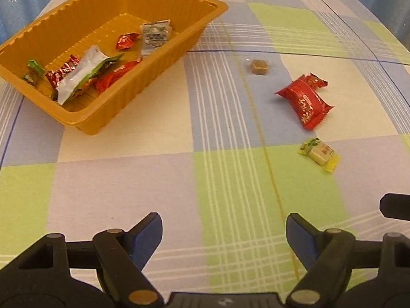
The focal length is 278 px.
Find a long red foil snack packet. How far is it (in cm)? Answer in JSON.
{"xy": [304, 101], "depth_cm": 31.2}
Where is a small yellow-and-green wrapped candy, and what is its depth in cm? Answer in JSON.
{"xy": [320, 154], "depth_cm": 28.8}
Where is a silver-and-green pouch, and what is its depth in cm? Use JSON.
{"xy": [83, 73], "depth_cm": 29.0}
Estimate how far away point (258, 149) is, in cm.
29.3
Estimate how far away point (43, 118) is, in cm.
27.5
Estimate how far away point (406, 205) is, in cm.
17.1
